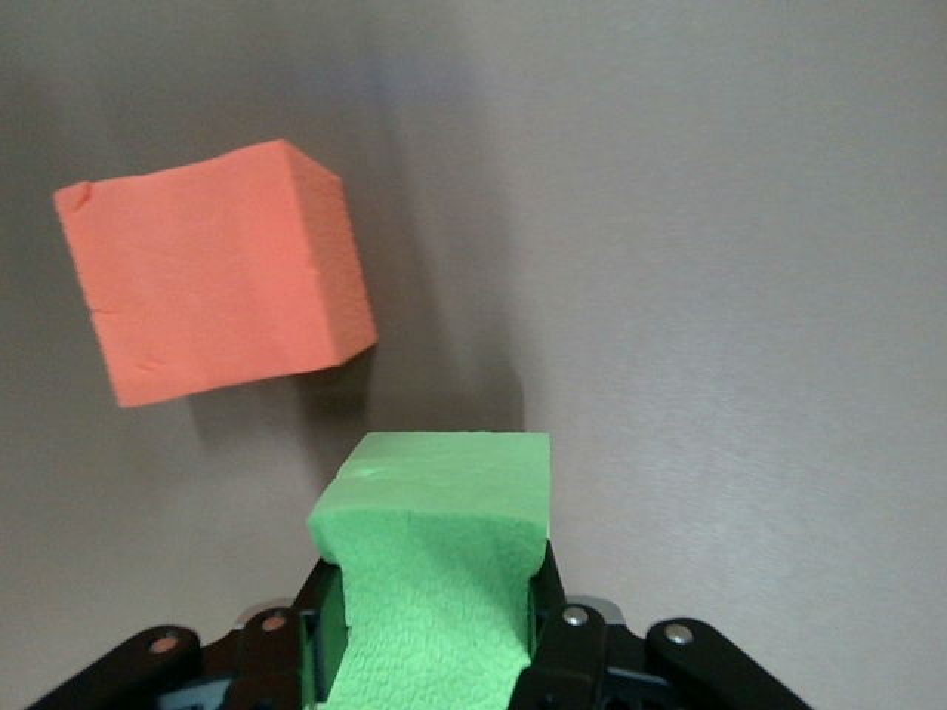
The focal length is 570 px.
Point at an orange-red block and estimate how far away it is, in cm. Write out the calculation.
Pixel: (218, 266)
Endpoints: (193, 164), (241, 382)
Size in pixels = sqrt((241 - 193)^2 + (382 - 164)^2) = 223 px
Actual size ≈ 5.6 cm
Distance from the camera = focal length * actual size / size in pixels = 570 * 5.6 / 223 = 14.3 cm
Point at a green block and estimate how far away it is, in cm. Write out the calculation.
Pixel: (432, 521)
Endpoints: (342, 570), (534, 570)
Size in pixels = 534 - 342 = 192 px
Actual size ≈ 4.6 cm
Distance from the camera = focal length * actual size / size in pixels = 570 * 4.6 / 192 = 13.7 cm
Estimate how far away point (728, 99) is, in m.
0.185
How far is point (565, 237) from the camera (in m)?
0.197
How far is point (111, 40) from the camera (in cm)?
19.8
